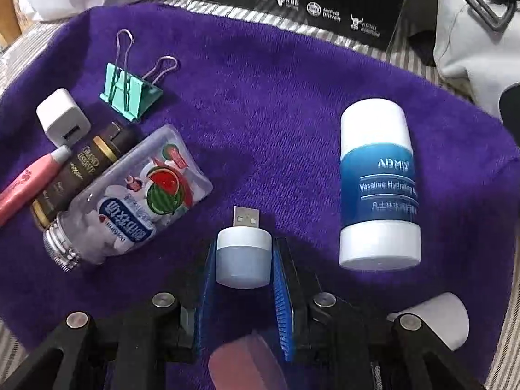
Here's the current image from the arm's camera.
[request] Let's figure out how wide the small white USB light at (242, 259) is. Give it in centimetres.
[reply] That'd be about 2.2 cm.
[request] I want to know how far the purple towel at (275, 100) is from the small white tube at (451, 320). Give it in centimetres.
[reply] Around 14.6 cm, point to point.
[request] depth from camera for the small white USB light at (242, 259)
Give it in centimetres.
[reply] 10.4 cm from the camera.
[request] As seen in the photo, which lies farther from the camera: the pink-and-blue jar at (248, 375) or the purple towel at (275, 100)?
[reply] The purple towel is the farther one.
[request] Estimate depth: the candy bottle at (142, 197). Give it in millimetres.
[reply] Maybe 112 mm.
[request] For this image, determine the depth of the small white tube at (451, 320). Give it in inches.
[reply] I'd say 3.2 in.
